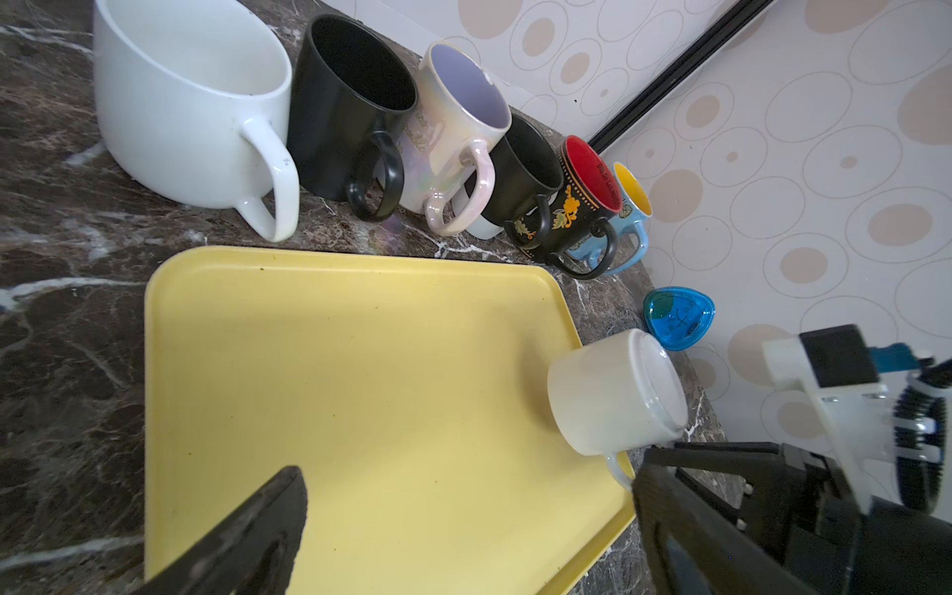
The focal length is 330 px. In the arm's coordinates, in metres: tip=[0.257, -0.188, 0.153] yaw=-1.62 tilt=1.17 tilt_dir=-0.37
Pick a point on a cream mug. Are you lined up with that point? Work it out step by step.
Cream mug: pixel (461, 118)
Spot straight below the gripper: (318, 516)
Error right in the image ≈ 0.014 m
Error up in the image ≈ 0.238 m
Image right, in the arm's axes = (cos(yaw), sin(yaw)) = (cos(-1.62), sin(-1.62)) = (-0.049, -0.999)
Image up, in the arm's axes = (-sin(yaw), cos(yaw)) = (0.999, -0.049)
Move = error right × image right + error up × image up = 0.014 × (-0.049, -0.999) + 0.238 × (0.999, -0.049) = (0.237, -0.026) m
Goal = tip + move = (0.257, -0.188) + (0.237, -0.026) = (0.494, -0.214) m
Distance to move = √(0.237² + (-0.026)²) = 0.238 m
Lined up (within 0.02 m)? 0.238 ≥ 0.02, so no
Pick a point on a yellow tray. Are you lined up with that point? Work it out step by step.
Yellow tray: pixel (358, 368)
Spot straight below the gripper: (318, 516)
Error right in the image ≈ 0.007 m
Error up in the image ≈ 0.084 m
Image right, in the arm's axes = (cos(yaw), sin(yaw)) = (cos(-1.62), sin(-1.62)) = (-0.049, -0.999)
Image up, in the arm's axes = (-sin(yaw), cos(yaw)) = (0.999, -0.049)
Move = error right × image right + error up × image up = 0.007 × (-0.049, -0.999) + 0.084 × (0.999, -0.049) = (0.084, -0.011) m
Goal = tip + move = (0.257, -0.188) + (0.084, -0.011) = (0.341, -0.199) m
Distance to move = √(0.084² + (-0.011)²) = 0.085 m
Lined up (within 0.02 m)? 0.085 ≥ 0.02, so no
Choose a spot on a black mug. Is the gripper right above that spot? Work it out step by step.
Black mug: pixel (345, 127)
Spot straight below the gripper: (318, 516)
Error right in the image ≈ -0.055 m (measured in the arm's xy plane; from this camera angle, the point appears right of the landing spot)
Error up in the image ≈ 0.210 m
Image right, in the arm's axes = (cos(yaw), sin(yaw)) = (cos(-1.62), sin(-1.62)) = (-0.049, -0.999)
Image up, in the arm's axes = (-sin(yaw), cos(yaw)) = (0.999, -0.049)
Move = error right × image right + error up × image up = -0.055 × (-0.049, -0.999) + 0.210 × (0.999, -0.049) = (0.212, 0.045) m
Goal = tip + move = (0.257, -0.188) + (0.212, 0.045) = (0.469, -0.143) m
Distance to move = √(0.212² + 0.045²) = 0.217 m
Lined up (within 0.02 m)? 0.217 ≥ 0.02, so no
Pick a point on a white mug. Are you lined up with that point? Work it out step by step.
White mug: pixel (193, 65)
Spot straight below the gripper: (318, 516)
Error right in the image ≈ -0.145 m
Error up in the image ≈ 0.222 m
Image right, in the arm's axes = (cos(yaw), sin(yaw)) = (cos(-1.62), sin(-1.62)) = (-0.049, -0.999)
Image up, in the arm's axes = (-sin(yaw), cos(yaw)) = (0.999, -0.049)
Move = error right × image right + error up × image up = -0.145 × (-0.049, -0.999) + 0.222 × (0.999, -0.049) = (0.229, 0.134) m
Goal = tip + move = (0.257, -0.188) + (0.229, 0.134) = (0.486, -0.054) m
Distance to move = √(0.229² + 0.134²) = 0.265 m
Lined up (within 0.02 m)? 0.265 ≥ 0.02, so no
